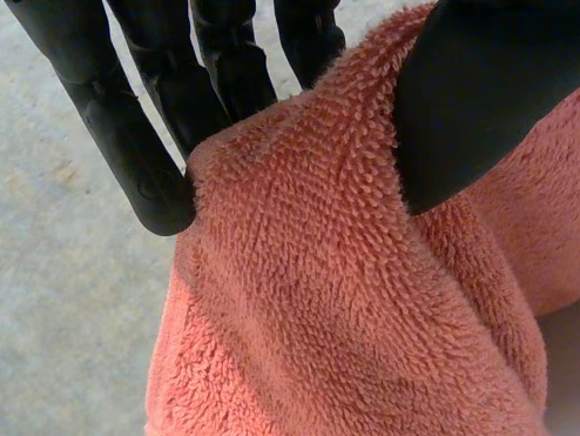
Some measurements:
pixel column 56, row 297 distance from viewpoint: 58.7 cm
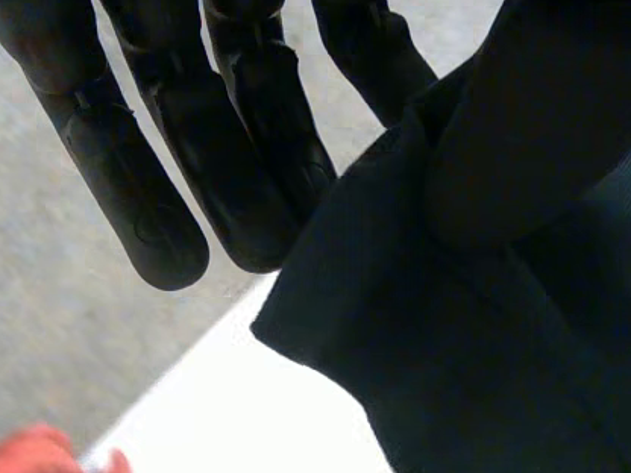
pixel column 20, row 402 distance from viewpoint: 56.9 cm
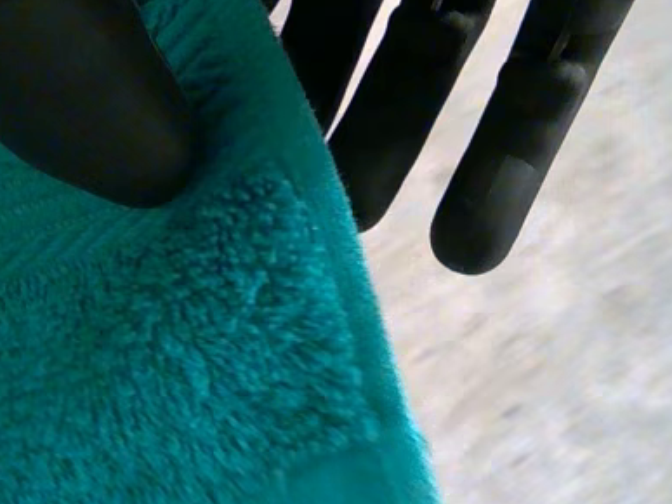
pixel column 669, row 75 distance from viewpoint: 85.2 cm
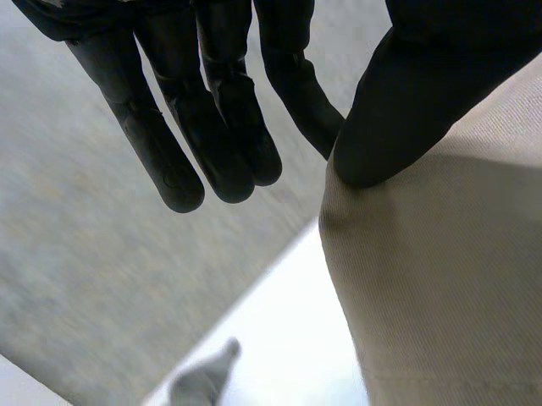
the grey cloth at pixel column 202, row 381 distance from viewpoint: 48.5 cm
